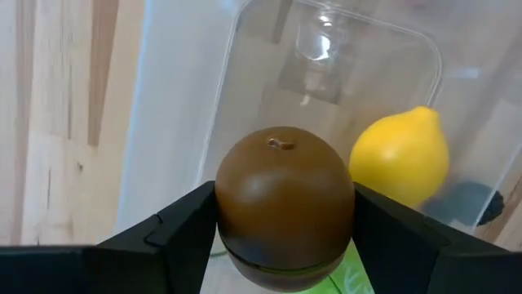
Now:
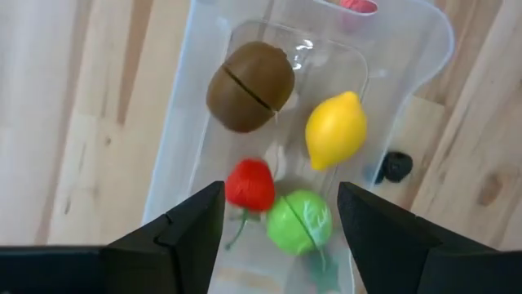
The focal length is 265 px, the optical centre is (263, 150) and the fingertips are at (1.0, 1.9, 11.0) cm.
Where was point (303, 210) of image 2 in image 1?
[343, 279]
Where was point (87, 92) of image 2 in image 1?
[46, 106]
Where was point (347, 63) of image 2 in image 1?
[411, 55]
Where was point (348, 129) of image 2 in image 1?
[422, 164]
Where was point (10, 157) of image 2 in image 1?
out of view
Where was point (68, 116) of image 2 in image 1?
[26, 134]
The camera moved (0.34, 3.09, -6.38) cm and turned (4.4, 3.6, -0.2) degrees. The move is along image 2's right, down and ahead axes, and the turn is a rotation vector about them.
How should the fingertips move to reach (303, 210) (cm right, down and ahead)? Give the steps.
In image 1: (343, 279)
Lens distortion: small
Without the rotation = (343, 279) rotated by (-4.4, -3.6, 0.2) degrees = (328, 303)
Disparity in y = 303 - 210 = 93 px
Pixels from centre = 303 - 150 = 153 px
Depth = (focal length * move down - pixels from centre * move ahead) / disparity = (265 * 3.09 - 153 * (-6.38)) / 93 = (818.85 - (-976.14)) / 93 = 1794.99 / 93 = 19.3 cm
Right of the camera = (x - centre x) * depth / focal length = (303 - 263) * 19.3 / 265 = 2.9 cm
Down from the camera = (y - centre y) * depth / focal length = (210 - 150) * 19.3 / 265 = 4.4 cm
From the fingertips = (right, down, depth) - fingertips = (2.9, 4.4, 19.3) - (1.0, 1.9, 11.0) = (1.9, 2.5, 8.3) cm
If I closed now, would that point be between the fingertips? no
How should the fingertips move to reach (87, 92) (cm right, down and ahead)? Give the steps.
In image 1: (46, 106)
Lens distortion: small
Without the rotation = (46, 106) rotated by (-4.4, -3.6, 0.2) degrees = (19, 124)
Disparity in x = 19 - 87 = -68 px
Pixels from centre = 19 - 263 = -244 px
Depth = (focal length * move right - pixels from centre * move ahead) / disparity = (265 * 0.34 - (-244) * (-6.38)) / (-68) = (90.1 - 1556.72) / (-68) = -1466.62 / (-68) = 21.6 cm
Right of the camera ~ -14.5 cm
Down from the camera ~ -4.7 cm
From the fingertips = (right, down, depth) - fingertips = (-14.5, -4.7, 21.6) - (1.0, 1.9, 11.0) = (-15.5, -6.6, 10.6) cm
If I closed now, would that point be between the fingertips? no
